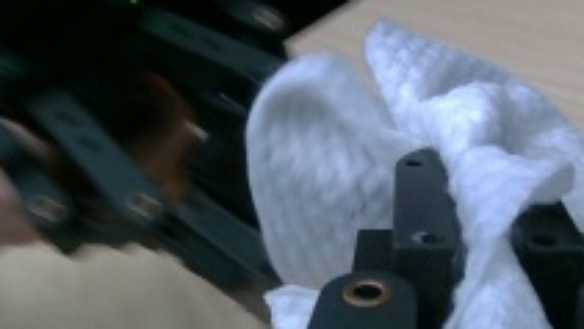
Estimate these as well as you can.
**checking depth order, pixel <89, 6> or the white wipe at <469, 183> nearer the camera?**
the white wipe at <469, 183>

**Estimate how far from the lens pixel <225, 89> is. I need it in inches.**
around 7.5 in

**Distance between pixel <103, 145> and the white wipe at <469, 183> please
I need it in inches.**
around 4.2 in

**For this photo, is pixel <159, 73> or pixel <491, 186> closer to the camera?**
pixel <491, 186>

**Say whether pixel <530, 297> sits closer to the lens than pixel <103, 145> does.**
yep

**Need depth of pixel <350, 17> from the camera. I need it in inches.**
around 22.0 in

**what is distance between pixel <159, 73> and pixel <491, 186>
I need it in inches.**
around 5.4 in

